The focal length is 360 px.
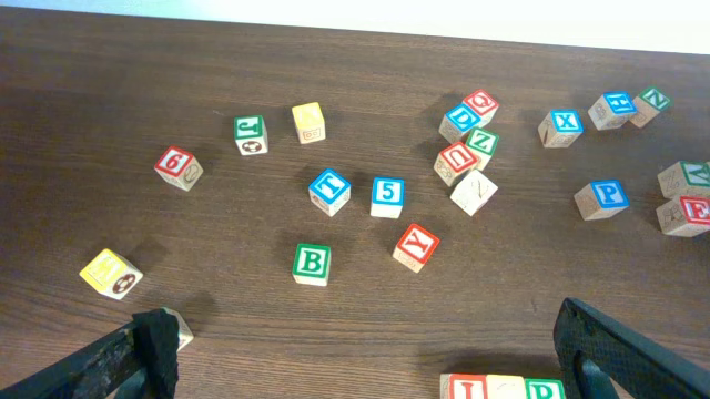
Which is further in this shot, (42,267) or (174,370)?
(42,267)

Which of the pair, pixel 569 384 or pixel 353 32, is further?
pixel 353 32

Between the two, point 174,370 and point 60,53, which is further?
point 60,53

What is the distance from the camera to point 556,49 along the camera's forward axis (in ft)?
1.63

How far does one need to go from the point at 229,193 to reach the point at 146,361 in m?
0.33

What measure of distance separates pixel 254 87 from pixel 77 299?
0.30m

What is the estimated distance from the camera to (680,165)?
1.237 ft

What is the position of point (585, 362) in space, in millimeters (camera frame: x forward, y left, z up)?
(78, -50, -36)

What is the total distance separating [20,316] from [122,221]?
116 millimetres

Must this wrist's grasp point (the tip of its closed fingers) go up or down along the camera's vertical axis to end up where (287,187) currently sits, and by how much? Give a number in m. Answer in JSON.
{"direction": "up", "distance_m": 0.047}

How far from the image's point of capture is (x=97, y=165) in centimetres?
40.2

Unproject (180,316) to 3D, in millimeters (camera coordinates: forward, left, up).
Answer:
(329, 160, -107)

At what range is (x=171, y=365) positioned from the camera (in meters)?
0.09

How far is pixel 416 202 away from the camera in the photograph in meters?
0.39

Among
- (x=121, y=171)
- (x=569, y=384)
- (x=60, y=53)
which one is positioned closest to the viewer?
(x=569, y=384)

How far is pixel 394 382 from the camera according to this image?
0.31 meters

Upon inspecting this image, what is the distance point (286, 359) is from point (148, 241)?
18.6 centimetres

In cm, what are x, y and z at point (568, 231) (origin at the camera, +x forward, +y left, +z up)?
(37.5, -22.4, -3.2)

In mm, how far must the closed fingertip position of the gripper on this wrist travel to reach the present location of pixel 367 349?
246

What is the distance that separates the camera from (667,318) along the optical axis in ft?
1.10

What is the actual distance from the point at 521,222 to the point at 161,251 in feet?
1.22

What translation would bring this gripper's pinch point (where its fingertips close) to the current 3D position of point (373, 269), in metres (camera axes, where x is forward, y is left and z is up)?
(0.258, -0.019, -0.034)

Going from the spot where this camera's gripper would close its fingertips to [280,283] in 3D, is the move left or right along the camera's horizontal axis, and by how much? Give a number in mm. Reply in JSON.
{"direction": "left", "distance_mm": 71}

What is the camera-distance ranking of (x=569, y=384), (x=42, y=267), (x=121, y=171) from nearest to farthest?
1. (x=569, y=384)
2. (x=42, y=267)
3. (x=121, y=171)

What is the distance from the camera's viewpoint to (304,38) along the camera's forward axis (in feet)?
1.64

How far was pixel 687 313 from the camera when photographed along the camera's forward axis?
339 millimetres

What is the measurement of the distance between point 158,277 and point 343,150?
0.761 feet
